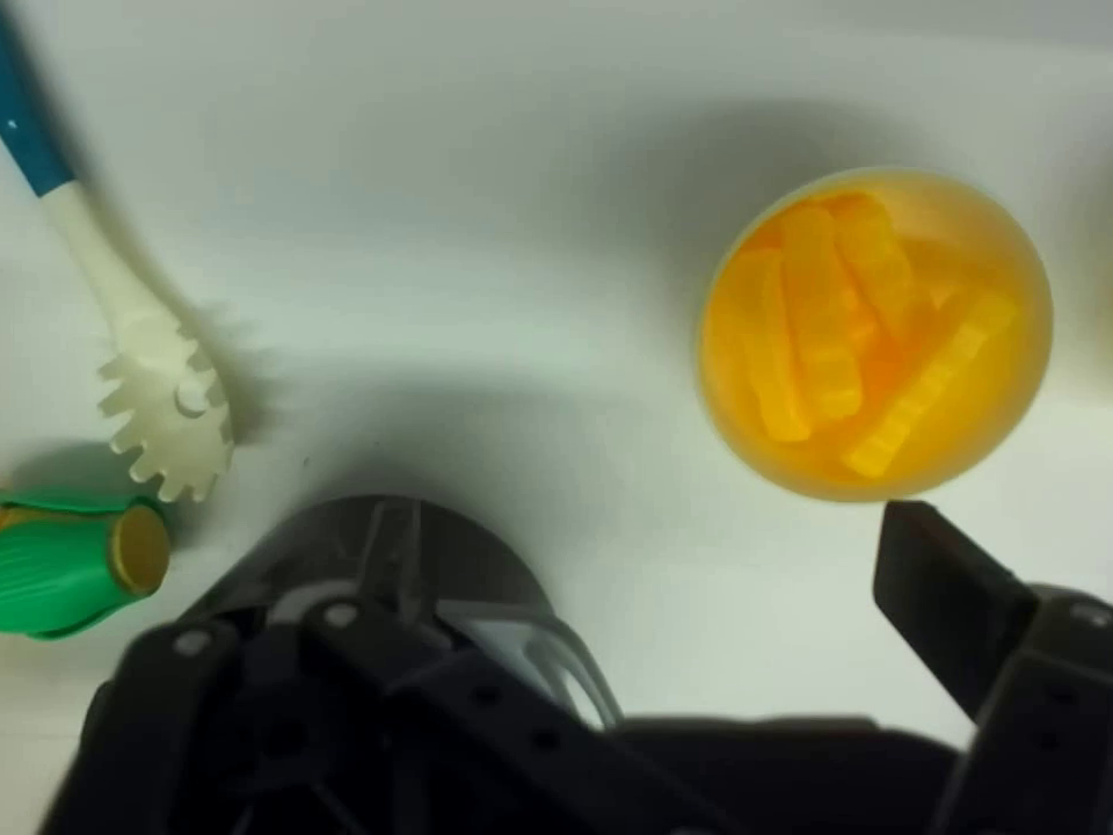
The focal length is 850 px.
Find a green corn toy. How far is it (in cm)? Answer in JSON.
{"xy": [37, 570], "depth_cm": 24.0}
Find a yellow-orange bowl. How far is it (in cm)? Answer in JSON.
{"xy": [991, 248], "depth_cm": 19.2}
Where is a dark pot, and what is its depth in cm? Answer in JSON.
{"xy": [478, 550], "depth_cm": 24.6}
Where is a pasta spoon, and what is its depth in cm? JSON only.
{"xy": [169, 399], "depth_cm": 24.9}
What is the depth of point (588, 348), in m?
0.244
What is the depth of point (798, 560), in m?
0.255
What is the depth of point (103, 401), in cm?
24.6
